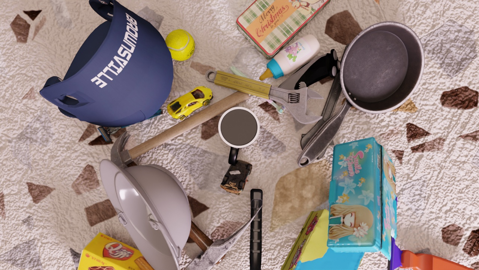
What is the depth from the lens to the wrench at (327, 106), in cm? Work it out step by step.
Opposite edges: (340, 64), (300, 147)
Actual size across the line of sight: about 20.3 cm
Size in the image = sqrt((340 - 300)^2 + (147 - 64)^2) = 92 px
Focal length: about 340 px
Distance = focal length * actual size / size in the image = 340 * 20.3 / 92 = 75.0 cm
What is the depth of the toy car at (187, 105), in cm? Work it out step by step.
Opposite edges: (169, 114), (211, 90)
Actual size across the line of sight: about 10.5 cm
Size in the image = sqrt((211 - 169)^2 + (114 - 90)^2) = 48 px
Distance = focal length * actual size / size in the image = 340 * 10.5 / 48 = 74.4 cm
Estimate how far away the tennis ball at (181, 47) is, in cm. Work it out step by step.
Opposite edges: (179, 29), (180, 61)
Actual size across the line of sight: about 7.0 cm
Size in the image = sqrt((180 - 179)^2 + (61 - 29)^2) = 32 px
Distance = focal length * actual size / size in the image = 340 * 7.0 / 32 = 74.4 cm
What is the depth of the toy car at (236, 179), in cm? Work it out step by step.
Opposite edges: (243, 161), (229, 192)
Actual size across the line of sight: about 7.3 cm
Size in the image = sqrt((243 - 229)^2 + (192 - 161)^2) = 34 px
Distance = focal length * actual size / size in the image = 340 * 7.3 / 34 = 73.0 cm
